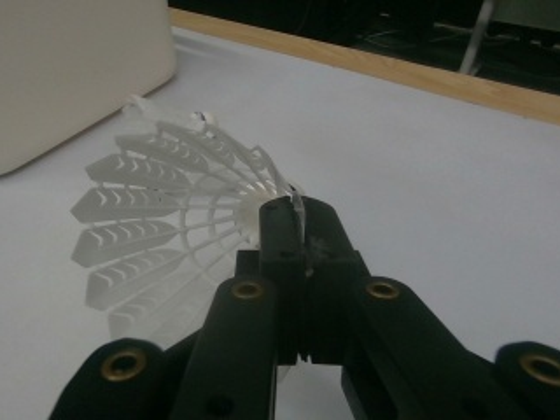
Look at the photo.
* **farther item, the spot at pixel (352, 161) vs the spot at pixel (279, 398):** spot at pixel (352, 161)
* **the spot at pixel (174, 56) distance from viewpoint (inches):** 16
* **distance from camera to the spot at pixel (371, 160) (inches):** 13
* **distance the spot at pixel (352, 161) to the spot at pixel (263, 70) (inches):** 7
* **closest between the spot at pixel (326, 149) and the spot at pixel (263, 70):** spot at pixel (326, 149)
